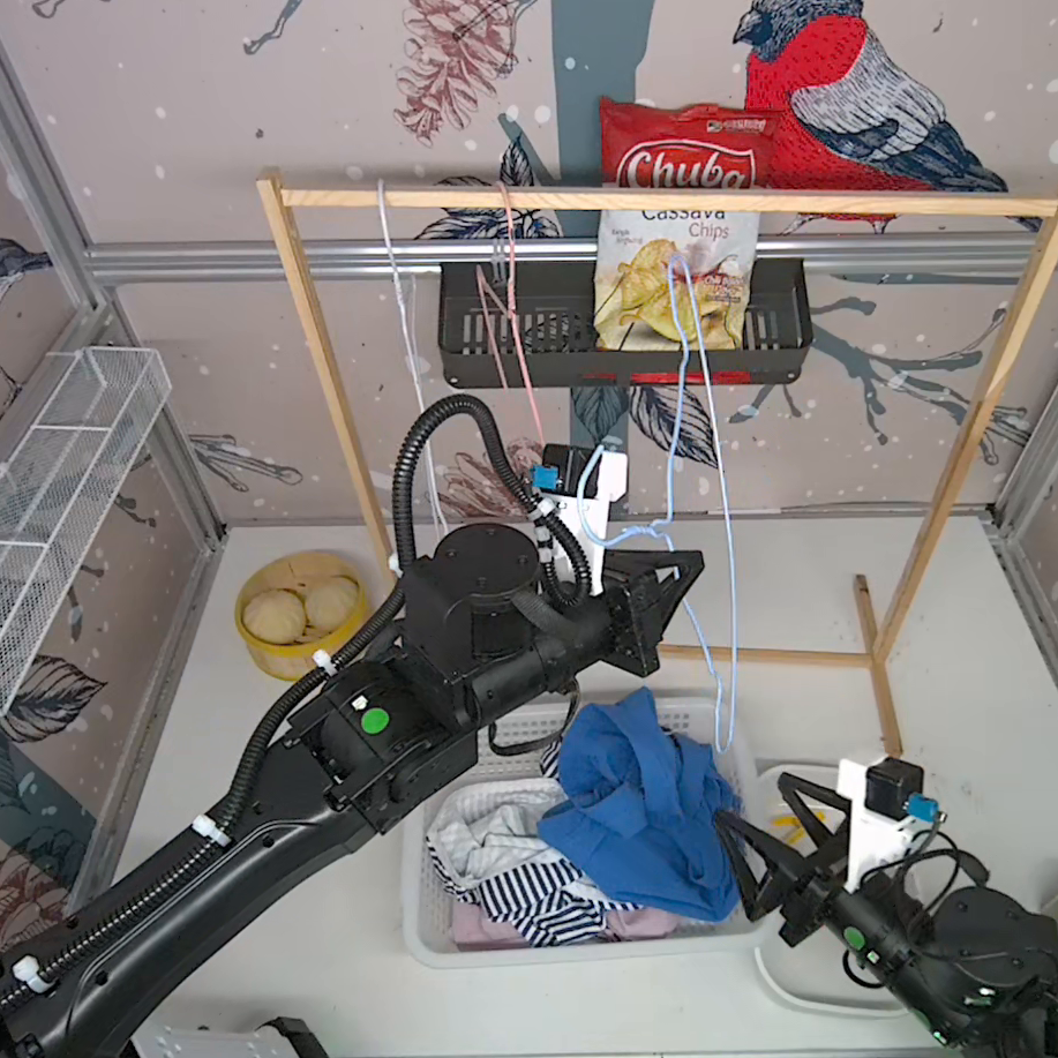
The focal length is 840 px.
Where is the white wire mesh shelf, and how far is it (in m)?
(79, 454), 0.874 m
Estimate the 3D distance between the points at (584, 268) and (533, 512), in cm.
51.7
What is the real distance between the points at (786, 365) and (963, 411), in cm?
41.1
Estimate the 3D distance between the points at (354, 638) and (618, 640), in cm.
16.5
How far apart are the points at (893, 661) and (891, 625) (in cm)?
10.4
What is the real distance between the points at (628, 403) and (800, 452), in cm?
27.3
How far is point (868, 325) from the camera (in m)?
1.065
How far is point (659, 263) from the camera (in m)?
0.883
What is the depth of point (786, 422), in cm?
120.0
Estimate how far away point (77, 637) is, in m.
0.964
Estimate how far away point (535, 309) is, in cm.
97.2
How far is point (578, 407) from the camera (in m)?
1.165
